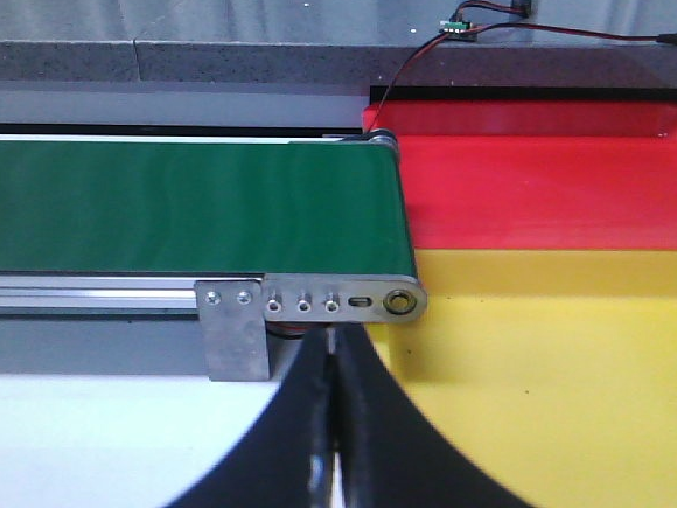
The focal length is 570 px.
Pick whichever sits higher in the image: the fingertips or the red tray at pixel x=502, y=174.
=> the red tray at pixel x=502, y=174
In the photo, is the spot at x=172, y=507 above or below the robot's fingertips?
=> below
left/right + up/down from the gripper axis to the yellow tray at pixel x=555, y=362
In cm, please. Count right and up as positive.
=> [12.2, -12.1]
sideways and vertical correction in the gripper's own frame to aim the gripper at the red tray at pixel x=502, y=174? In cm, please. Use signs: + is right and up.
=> [14.8, -7.6]
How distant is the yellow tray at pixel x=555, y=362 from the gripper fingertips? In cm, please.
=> 24.7
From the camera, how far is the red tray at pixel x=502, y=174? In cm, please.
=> 51.3
